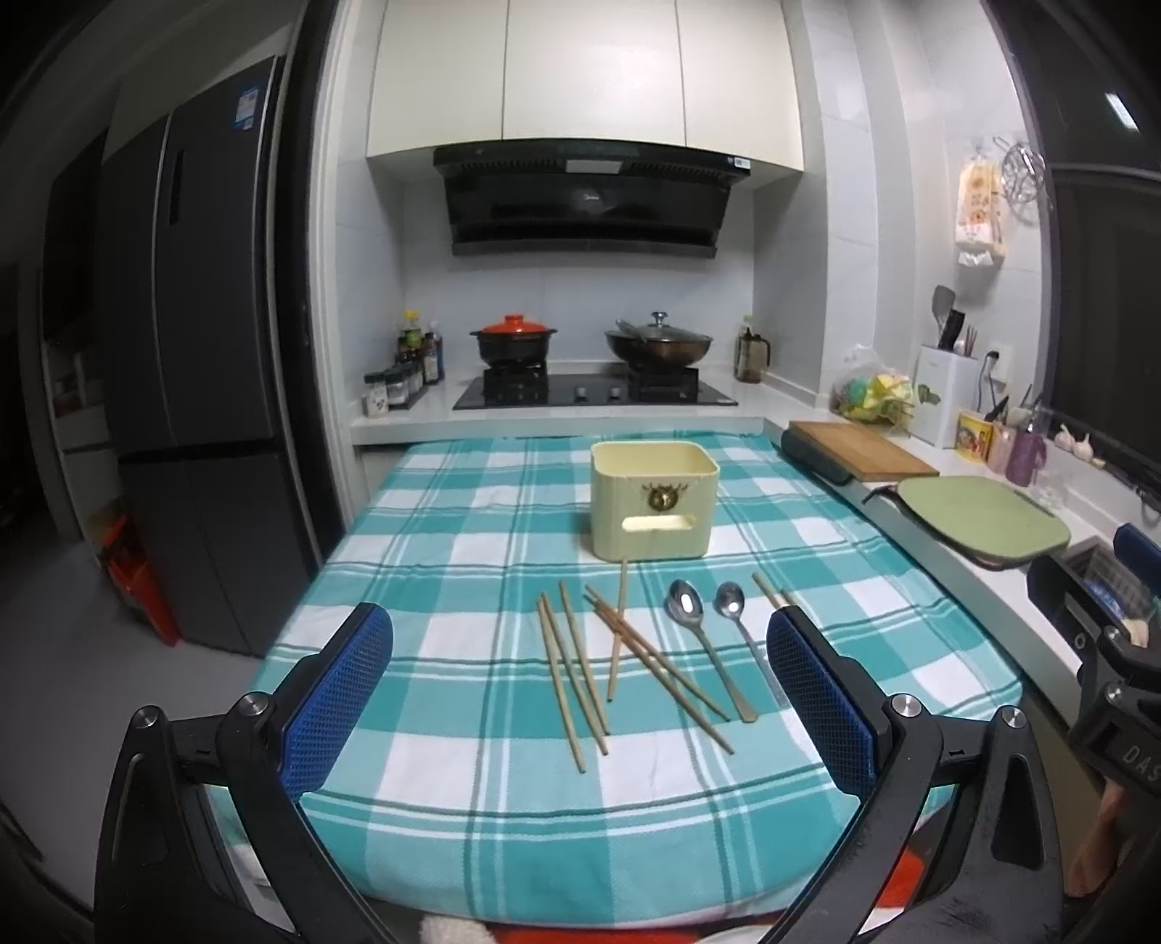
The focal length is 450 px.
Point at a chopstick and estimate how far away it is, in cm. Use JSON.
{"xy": [594, 725], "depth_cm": 34.5}
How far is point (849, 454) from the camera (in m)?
0.74
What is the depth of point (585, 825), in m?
0.25
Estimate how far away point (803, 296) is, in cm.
114.2
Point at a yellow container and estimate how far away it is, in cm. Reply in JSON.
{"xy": [654, 493], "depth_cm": 54.7}
